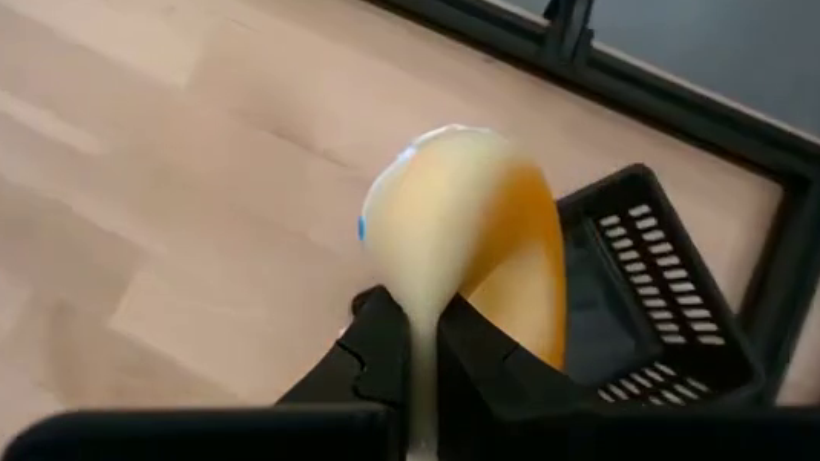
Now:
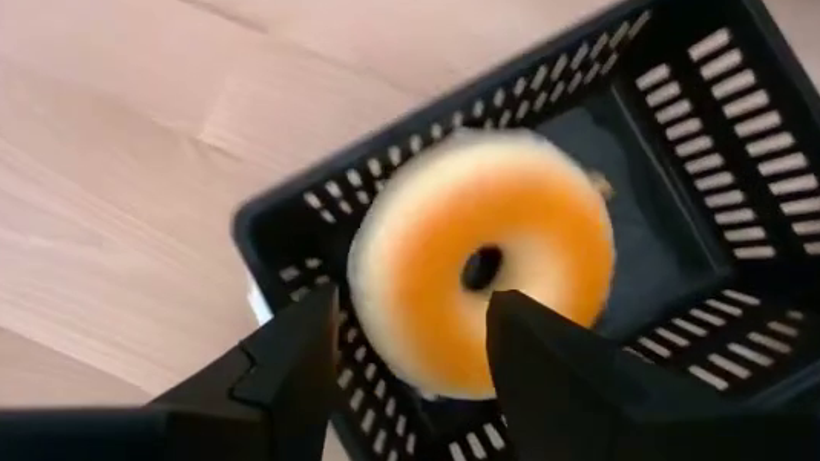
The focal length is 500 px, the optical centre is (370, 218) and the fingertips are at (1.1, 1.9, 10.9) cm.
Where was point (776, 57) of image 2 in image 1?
[673, 227]
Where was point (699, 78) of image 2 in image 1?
[635, 227]
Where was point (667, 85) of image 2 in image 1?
[617, 227]
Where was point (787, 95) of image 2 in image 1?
[680, 248]
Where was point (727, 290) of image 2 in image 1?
[656, 362]
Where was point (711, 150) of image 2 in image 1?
[644, 271]
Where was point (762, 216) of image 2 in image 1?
[675, 317]
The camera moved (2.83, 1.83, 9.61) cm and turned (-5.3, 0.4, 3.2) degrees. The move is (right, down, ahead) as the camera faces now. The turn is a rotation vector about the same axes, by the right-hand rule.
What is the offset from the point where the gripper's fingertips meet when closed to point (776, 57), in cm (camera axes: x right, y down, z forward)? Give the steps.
Same point in image 1: (673, 227)
Lens distortion: small
Without the rotation = (673, 227) rotated by (5.3, -0.4, -3.2) degrees = (668, 164)
Disparity in x = 668 - 776 = -108 px
Pixels from centre = 668 - 370 = 298 px
Depth = (focal length * move right - pixels from centre * move ahead) / disparity = (500 * 2.83 - 298 * 9.61) / (-108) = (1415 - 2863.78) / (-108) = -1448.78 / (-108) = 13.4 cm
Right of the camera = (x - centre x) * depth / focal length = (776 - 370) * 13.4 / 500 = 10.9 cm
Down from the camera = (y - centre y) * depth / focal length = (57 - 218) * 13.4 / 500 = -4.3 cm
From the fingertips = (right, down, depth) - fingertips = (10.9, -4.3, 13.4) - (1.1, 1.9, 10.9) = (9.8, -6.2, 2.5) cm
Between the fingers? no
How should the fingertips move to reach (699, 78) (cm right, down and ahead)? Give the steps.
Same point in image 1: (635, 227)
Lens distortion: small
Without the rotation = (635, 227) rotated by (5.3, -0.4, -3.2) degrees = (630, 166)
Disparity in y = 166 - 78 = 88 px
Pixels from centre = 166 - 218 = -52 px
Depth = (focal length * move down - pixels from centre * move ahead) / disparity = (500 * 1.83 - (-52) * 9.61) / 88 = (915 - (-499.72)) / 88 = 1414.72 / 88 = 16.1 cm
Right of the camera = (x - centre x) * depth / focal length = (699 - 370) * 16.1 / 500 = 10.6 cm
Down from the camera = (y - centre y) * depth / focal length = (78 - 218) * 16.1 / 500 = -4.5 cm
From the fingertips = (right, down, depth) - fingertips = (10.6, -4.5, 16.1) - (1.1, 1.9, 10.9) = (9.5, -6.4, 5.2) cm
Between the fingers? no
